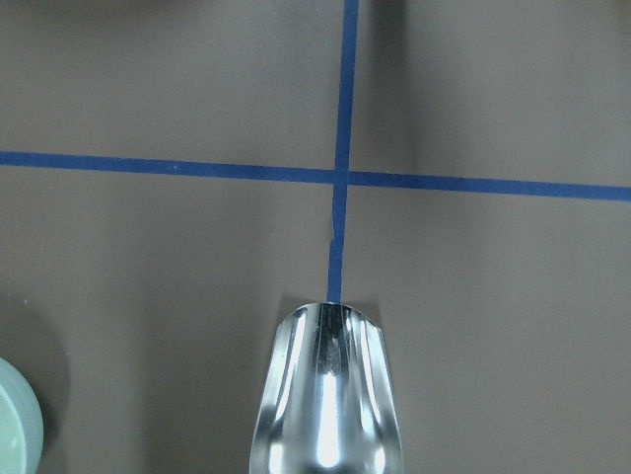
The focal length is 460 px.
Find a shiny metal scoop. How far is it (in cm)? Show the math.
Pixel: (327, 419)
Opposite edges: (264, 388), (390, 388)
Apparent size = 390 − 264 = 126 px
Physical size ≈ 8.4 cm
Distance from the camera = focal length × physical size / apparent size = 460 × 8.4 / 126 = 30.7 cm
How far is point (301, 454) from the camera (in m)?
0.29
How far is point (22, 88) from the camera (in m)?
0.32
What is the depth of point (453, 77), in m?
0.32
